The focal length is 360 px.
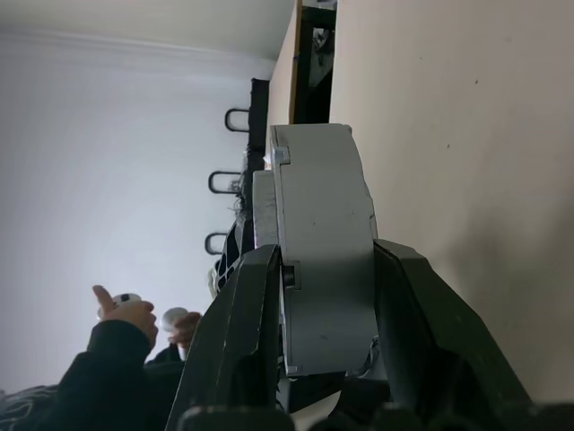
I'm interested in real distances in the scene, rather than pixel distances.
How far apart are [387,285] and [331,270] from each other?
15mm

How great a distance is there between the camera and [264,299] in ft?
0.228

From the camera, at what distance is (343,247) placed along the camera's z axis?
0.090 metres

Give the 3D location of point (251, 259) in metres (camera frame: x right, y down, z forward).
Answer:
(-0.008, 0.010, 0.083)

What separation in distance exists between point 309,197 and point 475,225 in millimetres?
135

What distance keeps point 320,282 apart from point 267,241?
0.025 meters

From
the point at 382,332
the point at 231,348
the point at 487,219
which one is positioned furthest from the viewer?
the point at 487,219

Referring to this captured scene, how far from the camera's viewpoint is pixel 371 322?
9.5cm

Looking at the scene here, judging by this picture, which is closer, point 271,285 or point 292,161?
point 271,285

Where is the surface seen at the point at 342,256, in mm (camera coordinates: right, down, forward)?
(15, 10, 90)

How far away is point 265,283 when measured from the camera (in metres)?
0.073

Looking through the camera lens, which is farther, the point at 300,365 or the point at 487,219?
the point at 487,219

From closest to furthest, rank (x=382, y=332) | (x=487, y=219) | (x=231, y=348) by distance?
(x=231, y=348) < (x=382, y=332) < (x=487, y=219)

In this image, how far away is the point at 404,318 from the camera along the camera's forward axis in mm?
72

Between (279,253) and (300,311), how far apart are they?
1.7 cm

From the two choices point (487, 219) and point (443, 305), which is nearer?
point (443, 305)

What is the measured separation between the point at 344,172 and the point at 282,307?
0.133ft

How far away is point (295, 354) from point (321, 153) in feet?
0.191

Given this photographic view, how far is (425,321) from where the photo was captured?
6.5cm

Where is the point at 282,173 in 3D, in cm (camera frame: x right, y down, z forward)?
(0.0, -1.2, 9.9)

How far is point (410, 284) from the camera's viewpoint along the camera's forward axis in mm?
72

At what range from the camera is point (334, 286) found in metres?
0.092

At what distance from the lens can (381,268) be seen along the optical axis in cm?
8.5
